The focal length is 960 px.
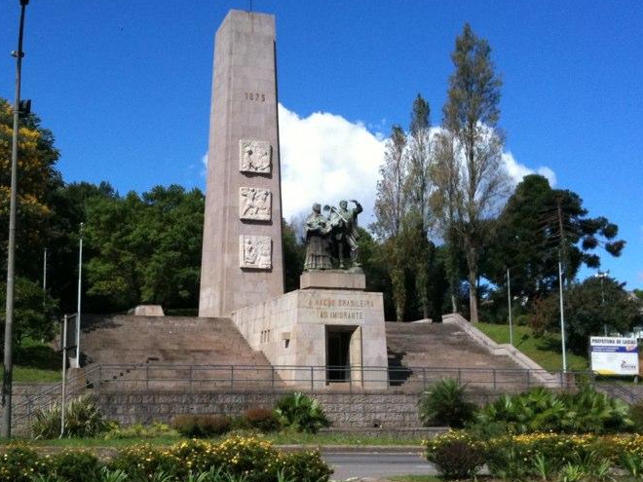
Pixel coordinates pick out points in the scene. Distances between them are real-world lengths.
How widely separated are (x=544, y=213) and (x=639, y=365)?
61.1 feet

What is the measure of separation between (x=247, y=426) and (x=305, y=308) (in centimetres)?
656

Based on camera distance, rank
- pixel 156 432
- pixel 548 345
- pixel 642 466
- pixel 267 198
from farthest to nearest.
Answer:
pixel 548 345
pixel 267 198
pixel 156 432
pixel 642 466

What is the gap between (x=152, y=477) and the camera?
10.1 meters

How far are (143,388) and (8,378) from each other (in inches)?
300

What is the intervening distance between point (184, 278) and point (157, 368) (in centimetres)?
2426

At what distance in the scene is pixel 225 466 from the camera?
10.2 metres

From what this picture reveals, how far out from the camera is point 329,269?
29697 mm

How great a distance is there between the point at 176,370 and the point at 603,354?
18.9 meters

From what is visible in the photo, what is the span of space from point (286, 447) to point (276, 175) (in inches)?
683

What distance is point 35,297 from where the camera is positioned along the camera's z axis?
32.1 metres

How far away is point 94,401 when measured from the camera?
2309cm

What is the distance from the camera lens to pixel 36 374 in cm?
2951

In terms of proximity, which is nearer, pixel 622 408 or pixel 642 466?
pixel 642 466

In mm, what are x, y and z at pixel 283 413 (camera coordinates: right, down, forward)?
(-937, 4294, 23811)

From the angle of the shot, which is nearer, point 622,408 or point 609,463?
point 609,463

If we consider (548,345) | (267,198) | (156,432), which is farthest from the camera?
(548,345)

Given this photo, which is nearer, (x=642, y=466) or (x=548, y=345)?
(x=642, y=466)

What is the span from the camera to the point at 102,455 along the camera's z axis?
13.9 m

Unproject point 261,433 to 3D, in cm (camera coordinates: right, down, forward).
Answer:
(-143, 460, 2279)

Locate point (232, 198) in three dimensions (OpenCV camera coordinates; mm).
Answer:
(-3355, -1612, 35837)

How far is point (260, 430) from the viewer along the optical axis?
2302 cm

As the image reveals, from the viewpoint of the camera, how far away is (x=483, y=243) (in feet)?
163
